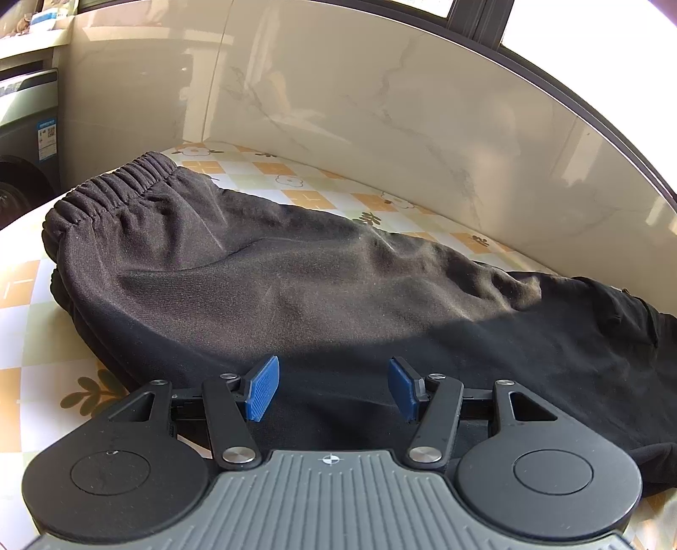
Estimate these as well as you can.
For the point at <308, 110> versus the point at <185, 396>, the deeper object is the point at <308, 110>.
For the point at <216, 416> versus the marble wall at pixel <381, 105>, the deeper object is the marble wall at pixel <381, 105>.
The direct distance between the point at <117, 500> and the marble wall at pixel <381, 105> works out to 54 cm.
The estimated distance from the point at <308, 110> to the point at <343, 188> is 15 cm.
